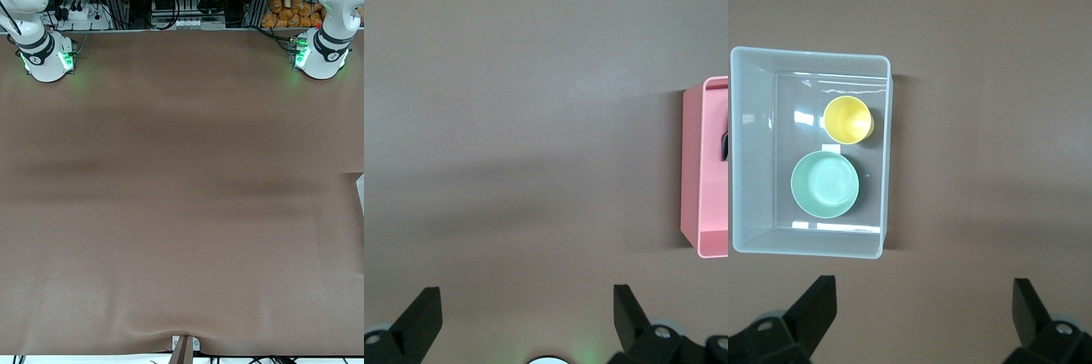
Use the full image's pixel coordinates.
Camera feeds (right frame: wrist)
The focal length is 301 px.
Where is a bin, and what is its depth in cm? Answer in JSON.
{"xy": [752, 147], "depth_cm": 50.9}
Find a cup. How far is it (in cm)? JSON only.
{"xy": [846, 120], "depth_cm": 52.8}
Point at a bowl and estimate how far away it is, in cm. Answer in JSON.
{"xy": [824, 185], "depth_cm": 57.1}
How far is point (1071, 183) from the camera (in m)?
0.58
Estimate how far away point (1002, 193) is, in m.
0.58
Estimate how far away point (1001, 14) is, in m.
0.55
